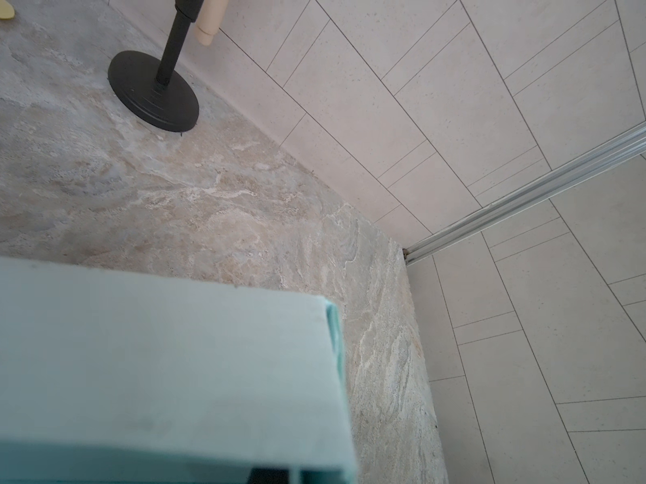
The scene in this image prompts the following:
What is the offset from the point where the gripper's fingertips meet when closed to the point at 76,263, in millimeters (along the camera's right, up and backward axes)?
(-207, 40, -126)

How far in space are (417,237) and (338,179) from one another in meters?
0.291

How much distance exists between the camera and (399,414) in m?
0.448

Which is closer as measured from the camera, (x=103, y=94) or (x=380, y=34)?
(x=103, y=94)

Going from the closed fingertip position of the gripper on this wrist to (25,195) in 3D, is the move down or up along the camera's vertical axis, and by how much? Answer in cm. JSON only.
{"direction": "up", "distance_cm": 9.6}

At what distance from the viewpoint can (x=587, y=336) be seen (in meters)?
0.501

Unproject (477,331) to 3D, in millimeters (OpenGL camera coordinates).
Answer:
(324, -182, -614)

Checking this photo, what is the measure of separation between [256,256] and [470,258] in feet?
1.822

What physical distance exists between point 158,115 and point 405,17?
15.36 inches

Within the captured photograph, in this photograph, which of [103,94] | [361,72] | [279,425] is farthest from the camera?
[361,72]

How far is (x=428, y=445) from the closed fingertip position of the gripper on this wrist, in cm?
50.2

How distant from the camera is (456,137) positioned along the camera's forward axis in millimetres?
591

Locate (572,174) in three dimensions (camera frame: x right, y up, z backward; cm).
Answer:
(49.6, 12.4, -62.6)

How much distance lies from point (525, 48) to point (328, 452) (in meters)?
0.625

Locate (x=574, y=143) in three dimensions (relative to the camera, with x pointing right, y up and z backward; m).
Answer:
(0.480, 0.176, -0.607)

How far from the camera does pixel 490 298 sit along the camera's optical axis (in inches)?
24.82

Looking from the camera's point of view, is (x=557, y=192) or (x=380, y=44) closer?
(x=380, y=44)

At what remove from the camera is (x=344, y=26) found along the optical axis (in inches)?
17.89

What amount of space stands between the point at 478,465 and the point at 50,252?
0.695 m

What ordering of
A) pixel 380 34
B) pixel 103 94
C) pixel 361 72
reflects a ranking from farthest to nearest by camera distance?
pixel 361 72 → pixel 380 34 → pixel 103 94

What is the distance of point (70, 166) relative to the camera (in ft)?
0.813

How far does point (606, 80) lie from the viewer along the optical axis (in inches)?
21.01

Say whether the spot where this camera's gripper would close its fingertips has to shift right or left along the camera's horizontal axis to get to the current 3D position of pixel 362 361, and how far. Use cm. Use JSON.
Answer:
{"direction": "right", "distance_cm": 7.3}

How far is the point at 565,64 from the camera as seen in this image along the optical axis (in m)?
0.513

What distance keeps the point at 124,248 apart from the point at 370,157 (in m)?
0.500

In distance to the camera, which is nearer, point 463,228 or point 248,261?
point 248,261

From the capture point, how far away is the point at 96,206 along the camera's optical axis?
248 millimetres
